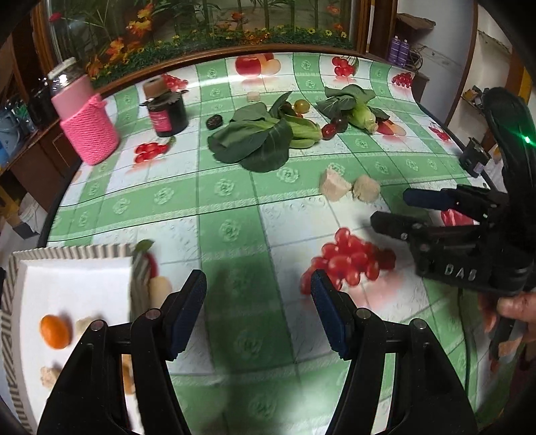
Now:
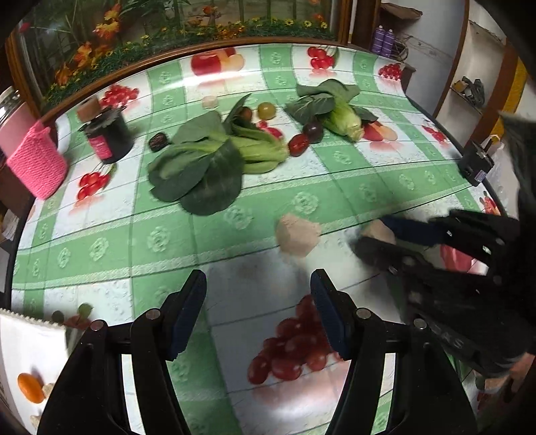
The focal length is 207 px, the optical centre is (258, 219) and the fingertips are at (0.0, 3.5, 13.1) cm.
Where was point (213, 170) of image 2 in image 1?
[270, 140]
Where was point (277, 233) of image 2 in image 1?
[319, 185]
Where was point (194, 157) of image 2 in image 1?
[252, 131]
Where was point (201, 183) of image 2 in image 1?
[259, 149]
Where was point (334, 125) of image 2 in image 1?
[355, 120]
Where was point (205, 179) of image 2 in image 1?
[263, 147]
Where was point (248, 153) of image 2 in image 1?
[295, 131]
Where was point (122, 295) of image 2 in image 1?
[187, 228]
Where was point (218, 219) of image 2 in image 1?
[272, 175]
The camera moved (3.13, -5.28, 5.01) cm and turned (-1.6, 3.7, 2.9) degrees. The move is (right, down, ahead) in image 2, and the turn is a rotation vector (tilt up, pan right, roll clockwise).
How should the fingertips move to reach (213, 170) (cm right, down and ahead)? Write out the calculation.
In image 1: (270, 140)
Lens distortion: too large to triangulate
Depth by eye ≈ 16.1 cm
Right of the camera = (x - centre x) * depth / focal length = (213 - 258) * 16.1 / 207 = -3.5 cm
Down from the camera = (y - centre y) * depth / focal length = (170 - 219) * 16.1 / 207 = -3.8 cm
Offset = (right, down, depth) - fingertips = (-3.5, -3.8, 16.1) - (0.0, 3.5, 13.1) = (-3.5, -7.3, 3.0) cm
Between the fingers? no
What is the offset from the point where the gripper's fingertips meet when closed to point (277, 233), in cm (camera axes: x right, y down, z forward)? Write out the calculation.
In image 1: (319, 185)
Lens distortion: small
With the camera's turn undone = (319, 185) rotated by (1.6, -3.7, -2.9) degrees = (303, 177)
Parallax in y = 177 - 233 = -56 px
Pixels from centre = 177 - 219 = -42 px
Depth = (focal length * move down - pixels from centre * move ahead) / parallax = (207 * (-5.28) - (-42) * 5.01) / (-56) = (-1092.96 - (-210.42)) / (-56) = -882.54 / (-56) = 15.8 cm
Right of the camera = (x - centre x) * depth / focal length = (277 - 258) * 15.8 / 207 = 1.5 cm
Down from the camera = (y - centre y) * depth / focal length = (233 - 219) * 15.8 / 207 = 1.1 cm
Offset = (right, down, depth) - fingertips = (1.5, 1.1, 15.8) - (0.0, 3.5, 13.1) = (1.5, -2.4, 2.7) cm
Between the fingers? no
